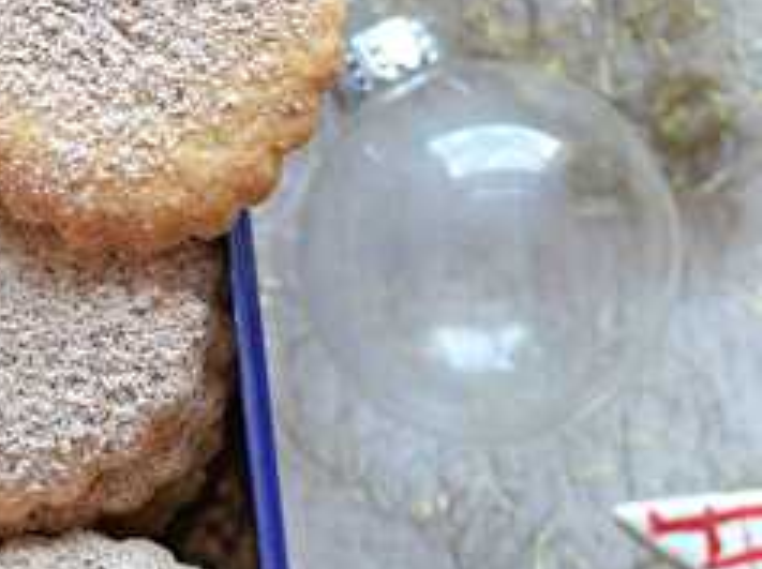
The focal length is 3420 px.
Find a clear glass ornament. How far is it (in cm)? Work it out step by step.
Location: (474, 242)
Edge pixels: (323, 126), (641, 368)
Apparent span = sqrt((641 - 323)**2 + (368 - 126)**2) = 400 px
Real span ~ 5.9 cm
Depth = focal length * real span / apparent span = 3420 * 5.9 / 400 = 50.4 cm
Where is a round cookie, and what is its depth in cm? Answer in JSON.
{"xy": [1, 342], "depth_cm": 46.1}
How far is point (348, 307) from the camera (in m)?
0.510
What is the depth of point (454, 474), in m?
0.530
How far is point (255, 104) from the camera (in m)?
0.458
